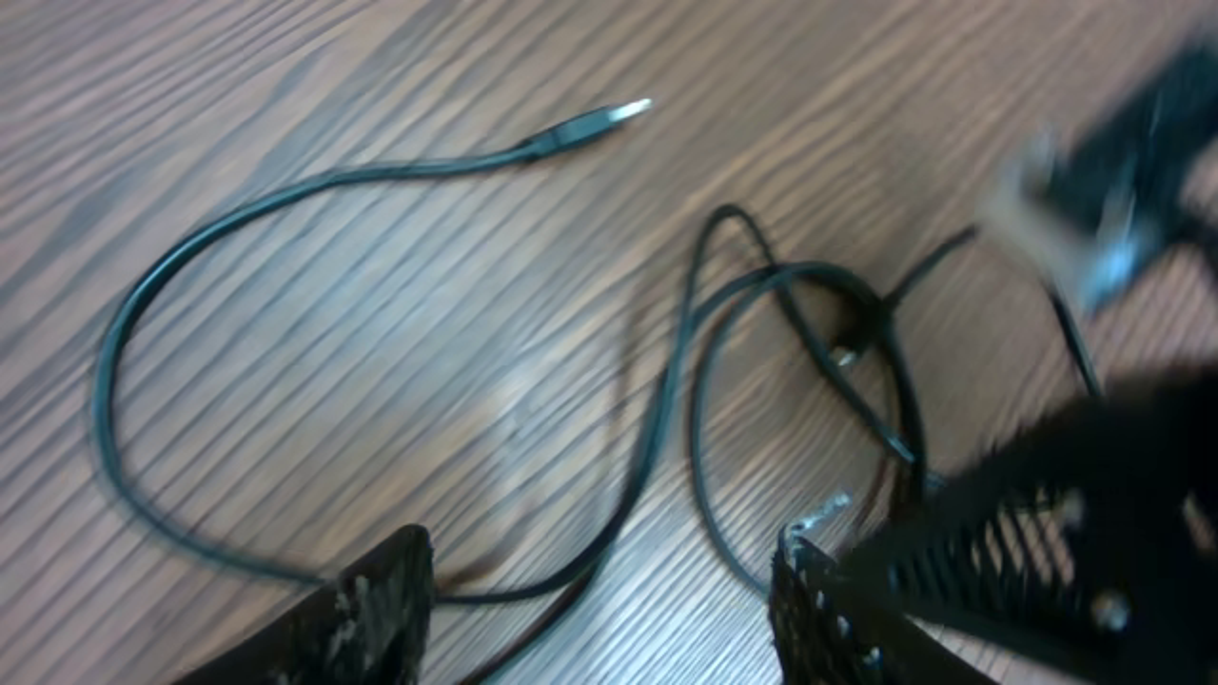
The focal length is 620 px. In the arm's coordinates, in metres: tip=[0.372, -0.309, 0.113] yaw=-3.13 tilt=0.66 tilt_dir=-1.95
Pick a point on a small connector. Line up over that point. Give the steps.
Small connector: at (598, 122)
Going straight down, the gripper lands at: (507, 492)
Gap right in the image ≈ 0.028 m
Gap up in the image ≈ 0.135 m
Image right, in the arm's axes = (cos(yaw), sin(yaw)) = (cos(-3.13), sin(-3.13)) = (-1.000, -0.012)
Image up, in the arm's axes = (-sin(yaw), cos(yaw)) = (0.012, -1.000)
Move = gap right * image right + gap up * image up = 0.028 * (-1.000, -0.012) + 0.135 * (0.012, -1.000) = (-0.026, -0.135) m
Goal = tip + move = (0.372, -0.309) + (-0.026, -0.135) = (0.346, -0.444) m
Distance to move = sqrt((-0.026)^2 + (-0.135)^2) = 0.137 m
Lined up already (within 0.02 m)? 0.137 >= 0.02, so no
